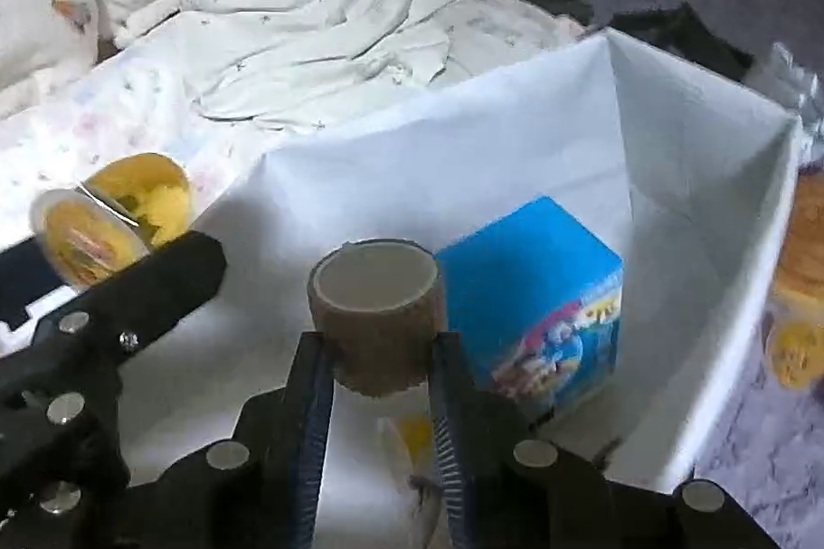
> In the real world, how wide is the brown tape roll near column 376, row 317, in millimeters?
I'd put it at 30 mm.
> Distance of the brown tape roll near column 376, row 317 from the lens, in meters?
The brown tape roll near column 376, row 317 sits about 0.120 m away.
